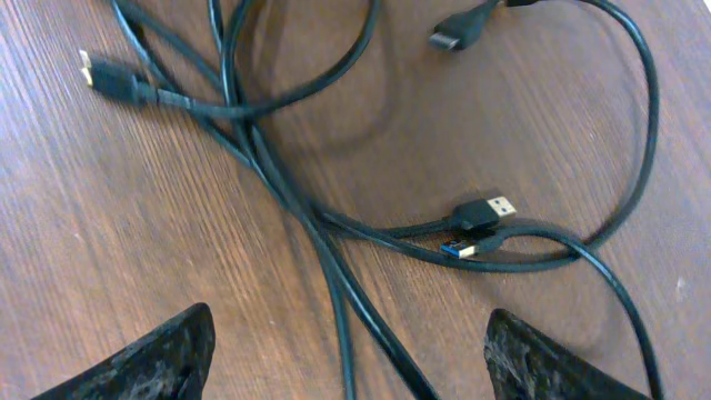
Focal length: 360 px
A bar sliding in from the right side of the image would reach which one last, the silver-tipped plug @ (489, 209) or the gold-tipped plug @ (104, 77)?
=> the gold-tipped plug
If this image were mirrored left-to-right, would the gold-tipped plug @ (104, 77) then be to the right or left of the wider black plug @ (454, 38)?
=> right
